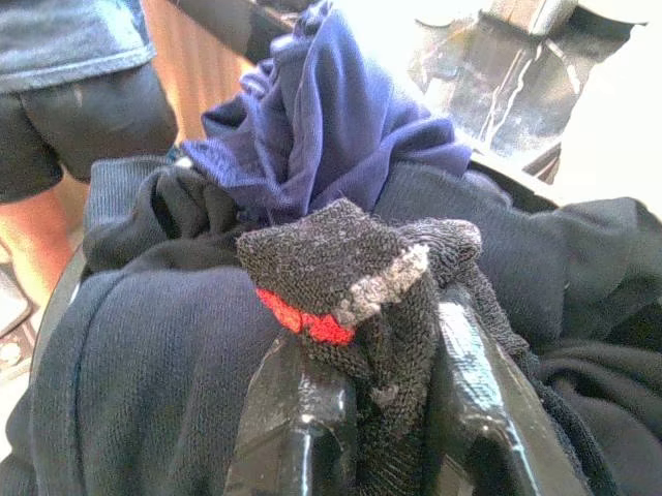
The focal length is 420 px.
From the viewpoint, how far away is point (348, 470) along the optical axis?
62mm

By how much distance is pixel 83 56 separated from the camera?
17.70 inches

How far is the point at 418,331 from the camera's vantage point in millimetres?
66

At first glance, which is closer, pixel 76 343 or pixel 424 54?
pixel 76 343

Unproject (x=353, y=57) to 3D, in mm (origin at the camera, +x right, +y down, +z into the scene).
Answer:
(7, -70, 156)

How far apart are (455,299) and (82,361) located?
0.098 meters

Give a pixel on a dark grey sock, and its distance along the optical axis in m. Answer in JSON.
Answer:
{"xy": [356, 279], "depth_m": 0.066}

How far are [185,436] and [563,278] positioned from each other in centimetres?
14.3

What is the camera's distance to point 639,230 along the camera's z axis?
0.176 m

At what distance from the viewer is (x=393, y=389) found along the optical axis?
66 millimetres

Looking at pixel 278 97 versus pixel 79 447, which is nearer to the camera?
pixel 79 447

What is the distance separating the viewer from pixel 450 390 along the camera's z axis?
61mm

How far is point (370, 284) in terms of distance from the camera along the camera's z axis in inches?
2.56

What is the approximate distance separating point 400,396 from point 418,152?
0.440 feet

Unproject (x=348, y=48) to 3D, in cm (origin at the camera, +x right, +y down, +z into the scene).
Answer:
(0.5, -7.3, 15.5)

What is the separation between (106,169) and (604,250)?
0.751 feet

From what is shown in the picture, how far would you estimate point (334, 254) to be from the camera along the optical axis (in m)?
0.069

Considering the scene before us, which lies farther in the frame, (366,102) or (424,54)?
(424,54)
